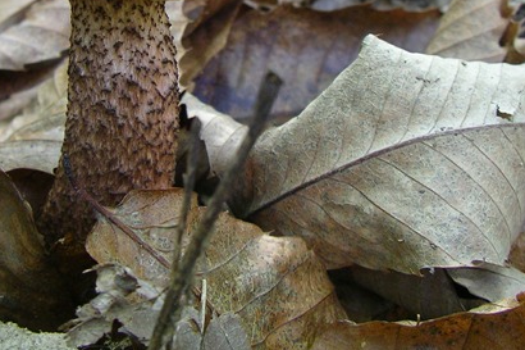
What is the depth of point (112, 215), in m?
0.212
